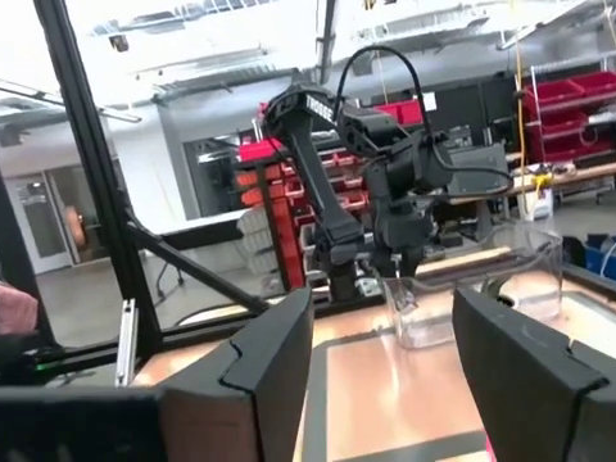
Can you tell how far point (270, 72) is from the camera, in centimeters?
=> Approx. 527.6 centimeters
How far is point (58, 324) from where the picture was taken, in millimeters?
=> Approx. 3910 millimeters
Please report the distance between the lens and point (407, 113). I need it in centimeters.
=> Approx. 227.7 centimeters
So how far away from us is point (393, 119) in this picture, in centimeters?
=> Approx. 58.3 centimeters
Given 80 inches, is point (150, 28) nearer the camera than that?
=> No
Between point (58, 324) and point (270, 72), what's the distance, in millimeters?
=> Approx. 3604 millimeters
